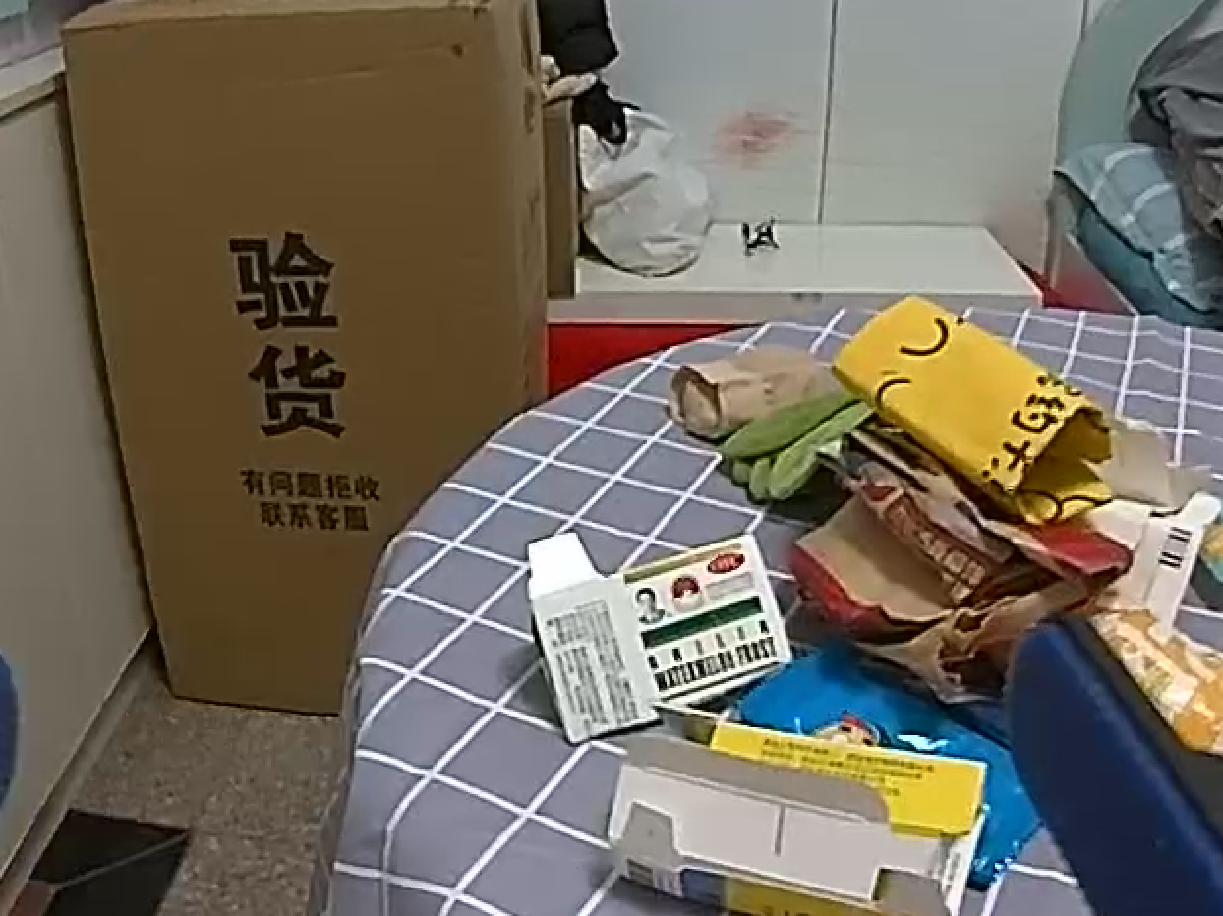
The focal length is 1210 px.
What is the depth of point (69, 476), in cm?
124.1
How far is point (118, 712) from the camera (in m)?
1.37
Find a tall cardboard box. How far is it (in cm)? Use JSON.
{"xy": [305, 166], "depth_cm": 115.8}
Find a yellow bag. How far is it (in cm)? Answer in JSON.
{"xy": [929, 370], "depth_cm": 39.3}
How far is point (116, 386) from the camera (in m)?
1.28
